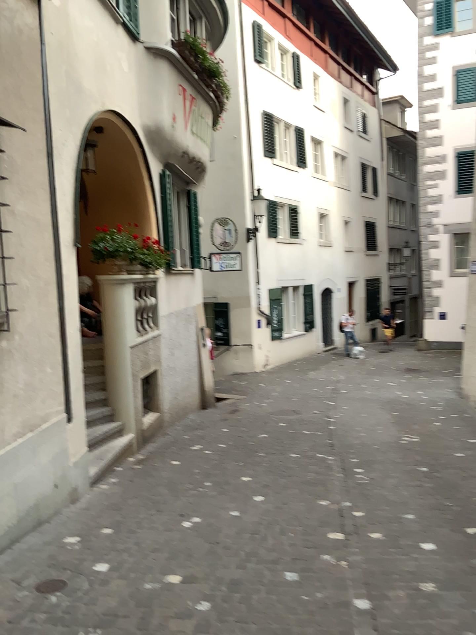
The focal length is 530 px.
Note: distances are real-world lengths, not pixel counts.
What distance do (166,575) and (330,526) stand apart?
1.44 m

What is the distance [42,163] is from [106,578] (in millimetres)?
3117

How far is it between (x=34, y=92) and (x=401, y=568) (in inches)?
173

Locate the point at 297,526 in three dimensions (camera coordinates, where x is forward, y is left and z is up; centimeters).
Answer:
(416, -46, -165)

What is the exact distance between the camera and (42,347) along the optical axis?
172 inches

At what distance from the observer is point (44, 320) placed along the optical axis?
4.42m

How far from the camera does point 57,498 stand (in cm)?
448

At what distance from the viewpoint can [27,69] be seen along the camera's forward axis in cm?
413

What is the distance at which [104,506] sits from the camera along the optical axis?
4.55m

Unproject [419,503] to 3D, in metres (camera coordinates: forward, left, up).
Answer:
(4.58, -1.56, -1.62)

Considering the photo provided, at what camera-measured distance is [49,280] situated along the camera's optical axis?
178 inches

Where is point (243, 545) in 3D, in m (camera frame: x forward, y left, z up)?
(3.78, -0.03, -1.64)

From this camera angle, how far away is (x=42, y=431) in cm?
429

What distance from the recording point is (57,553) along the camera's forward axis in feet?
11.9

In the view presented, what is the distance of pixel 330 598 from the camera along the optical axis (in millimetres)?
3057
